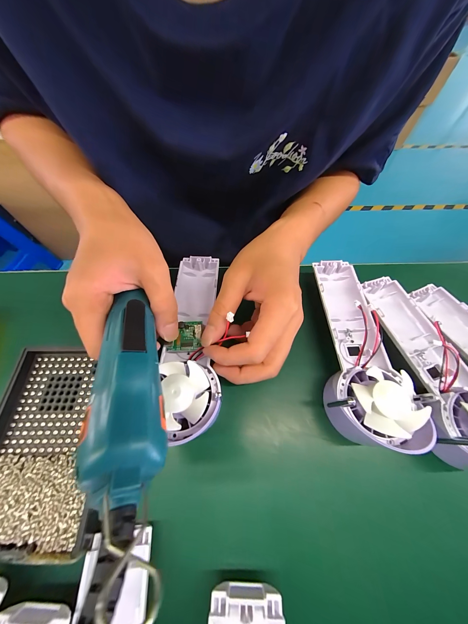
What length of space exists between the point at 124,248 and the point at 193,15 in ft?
0.514

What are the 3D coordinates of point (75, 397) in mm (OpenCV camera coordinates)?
(-136, 73, 186)

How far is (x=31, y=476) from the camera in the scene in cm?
15.7

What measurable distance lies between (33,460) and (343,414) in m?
0.237

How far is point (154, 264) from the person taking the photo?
0.175m

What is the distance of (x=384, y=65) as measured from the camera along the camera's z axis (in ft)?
0.561

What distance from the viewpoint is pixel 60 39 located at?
0.483 ft

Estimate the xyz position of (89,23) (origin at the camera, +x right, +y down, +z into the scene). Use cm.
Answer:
(-9.4, -18.7, 14.1)

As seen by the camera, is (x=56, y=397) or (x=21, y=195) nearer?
(x=56, y=397)

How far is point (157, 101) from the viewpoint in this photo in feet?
0.563

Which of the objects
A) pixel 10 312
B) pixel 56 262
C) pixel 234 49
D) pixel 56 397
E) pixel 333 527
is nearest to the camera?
pixel 234 49

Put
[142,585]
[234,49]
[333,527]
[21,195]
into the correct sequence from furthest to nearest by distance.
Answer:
[21,195]
[333,527]
[234,49]
[142,585]

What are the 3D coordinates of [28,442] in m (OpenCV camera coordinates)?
(-0.161, 0.102, 0.169)

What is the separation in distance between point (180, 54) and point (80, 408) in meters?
0.279

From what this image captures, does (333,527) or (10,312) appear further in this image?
(333,527)

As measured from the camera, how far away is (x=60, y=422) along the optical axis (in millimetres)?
177

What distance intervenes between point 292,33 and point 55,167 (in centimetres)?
23.9

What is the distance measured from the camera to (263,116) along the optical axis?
18.9cm

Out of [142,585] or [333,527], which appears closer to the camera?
[142,585]

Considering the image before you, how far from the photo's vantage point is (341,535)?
26.61 inches

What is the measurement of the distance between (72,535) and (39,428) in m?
0.079

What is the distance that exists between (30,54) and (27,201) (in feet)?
3.426

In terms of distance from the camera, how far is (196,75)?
16.1 centimetres
